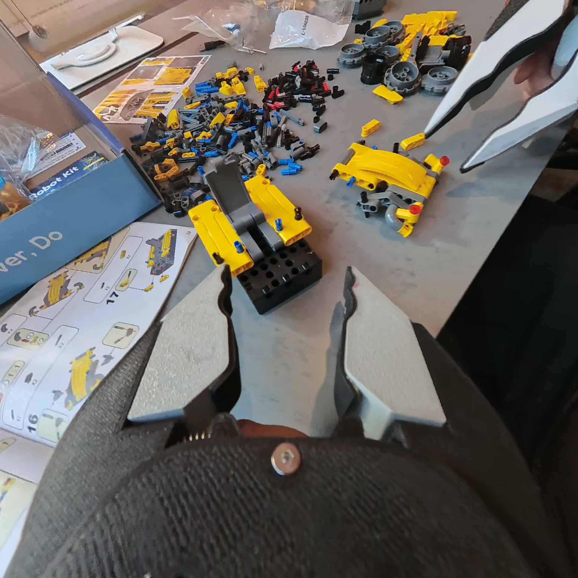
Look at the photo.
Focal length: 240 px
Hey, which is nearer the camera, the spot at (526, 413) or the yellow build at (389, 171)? Closer: the yellow build at (389, 171)
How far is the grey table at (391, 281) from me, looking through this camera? About 7.2 inches from the camera.
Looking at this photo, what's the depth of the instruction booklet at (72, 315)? Estimated at 7.5 inches.
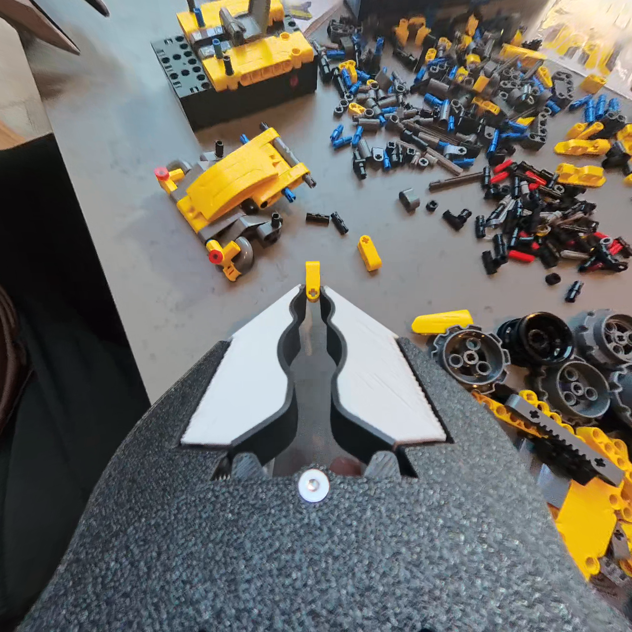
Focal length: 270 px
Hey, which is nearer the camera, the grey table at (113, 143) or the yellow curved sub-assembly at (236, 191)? Closer: the yellow curved sub-assembly
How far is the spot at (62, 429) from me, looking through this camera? About 8.7 inches from the camera.
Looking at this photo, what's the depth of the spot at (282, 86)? Estimated at 7.8 inches.
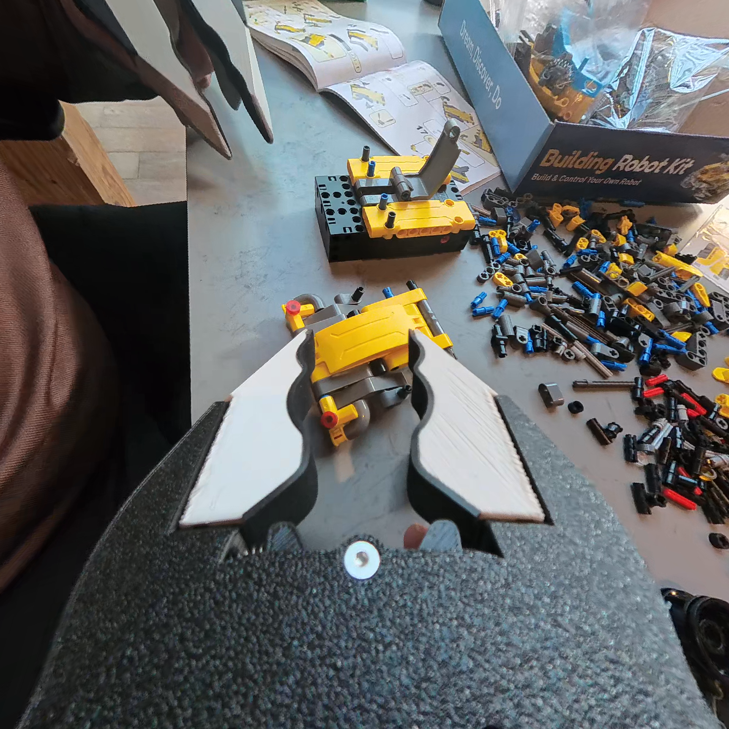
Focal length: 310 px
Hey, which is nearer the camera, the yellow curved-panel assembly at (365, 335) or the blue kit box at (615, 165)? Closer: the yellow curved-panel assembly
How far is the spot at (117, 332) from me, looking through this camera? About 12.2 inches from the camera.
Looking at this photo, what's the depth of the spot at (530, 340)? Estimated at 7.9 inches.
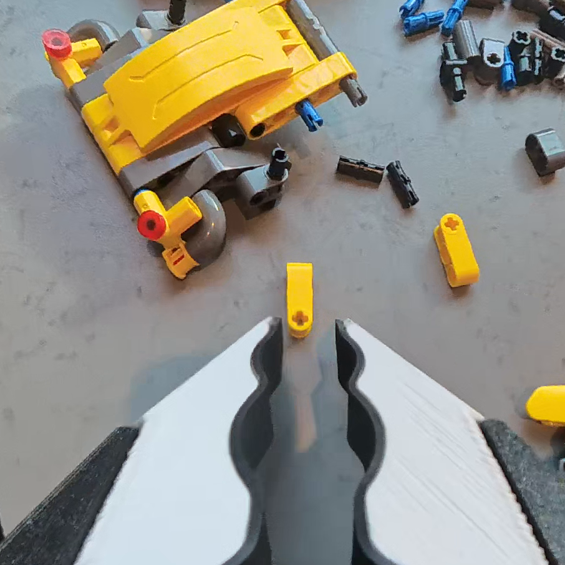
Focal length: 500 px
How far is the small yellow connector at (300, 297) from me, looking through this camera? About 6.2 inches from the camera.
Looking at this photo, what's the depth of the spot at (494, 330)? Estimated at 6.3 inches.
